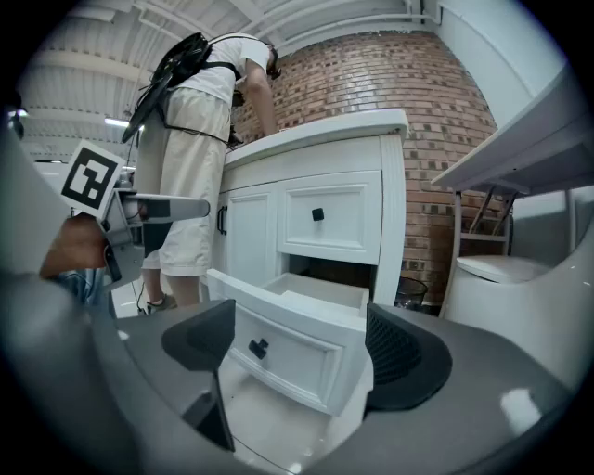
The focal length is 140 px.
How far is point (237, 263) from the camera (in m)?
0.535
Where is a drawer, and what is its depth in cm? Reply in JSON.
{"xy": [329, 215], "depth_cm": 35.2}
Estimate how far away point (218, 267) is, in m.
0.606
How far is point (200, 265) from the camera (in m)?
0.408
